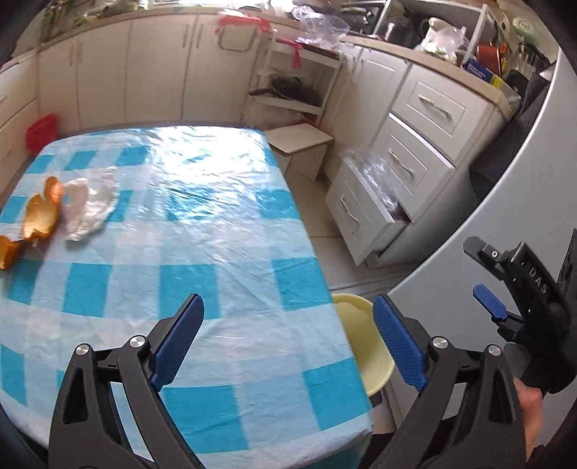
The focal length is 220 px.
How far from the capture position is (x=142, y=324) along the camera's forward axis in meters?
0.144

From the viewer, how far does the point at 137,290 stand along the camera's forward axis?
0.528 ft

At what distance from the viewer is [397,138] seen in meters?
0.624

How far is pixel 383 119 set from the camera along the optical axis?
674mm

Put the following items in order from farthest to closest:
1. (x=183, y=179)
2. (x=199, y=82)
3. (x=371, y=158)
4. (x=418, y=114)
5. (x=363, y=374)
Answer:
(x=199, y=82), (x=371, y=158), (x=418, y=114), (x=363, y=374), (x=183, y=179)

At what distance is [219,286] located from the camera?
19.0 cm

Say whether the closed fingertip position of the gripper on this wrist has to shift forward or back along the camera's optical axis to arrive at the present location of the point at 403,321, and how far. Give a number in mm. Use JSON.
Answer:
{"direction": "back", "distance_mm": 47}

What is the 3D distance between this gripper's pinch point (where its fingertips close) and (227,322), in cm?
7.4

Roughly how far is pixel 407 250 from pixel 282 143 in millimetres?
613

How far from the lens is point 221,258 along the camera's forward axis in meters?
0.210

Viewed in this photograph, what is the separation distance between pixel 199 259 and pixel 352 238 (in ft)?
2.051

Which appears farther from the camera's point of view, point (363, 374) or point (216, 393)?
point (363, 374)

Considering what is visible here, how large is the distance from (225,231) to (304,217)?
2.362ft

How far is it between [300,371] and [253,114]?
3.662ft

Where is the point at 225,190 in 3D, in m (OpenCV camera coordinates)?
(-0.079, -0.057, 0.274)

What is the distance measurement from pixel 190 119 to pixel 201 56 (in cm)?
39.8

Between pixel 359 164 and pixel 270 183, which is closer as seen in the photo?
pixel 270 183

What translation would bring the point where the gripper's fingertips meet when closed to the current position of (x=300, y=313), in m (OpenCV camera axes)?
(0.012, 0.036, 0.061)

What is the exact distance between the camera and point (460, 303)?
325 mm

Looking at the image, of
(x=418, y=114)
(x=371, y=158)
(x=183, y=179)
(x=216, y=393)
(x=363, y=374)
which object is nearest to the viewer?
(x=216, y=393)

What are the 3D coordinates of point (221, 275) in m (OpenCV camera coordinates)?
(-0.060, 0.037, 0.198)

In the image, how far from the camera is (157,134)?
1.047 feet

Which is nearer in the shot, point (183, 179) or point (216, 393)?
point (216, 393)

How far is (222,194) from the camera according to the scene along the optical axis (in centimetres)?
26.9

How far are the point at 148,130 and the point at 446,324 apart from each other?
0.707 meters

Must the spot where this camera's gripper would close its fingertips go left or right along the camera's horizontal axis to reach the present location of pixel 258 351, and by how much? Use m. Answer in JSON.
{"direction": "left", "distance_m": 0.023}

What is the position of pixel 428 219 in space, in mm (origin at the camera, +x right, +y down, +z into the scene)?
(442, -49, 591)
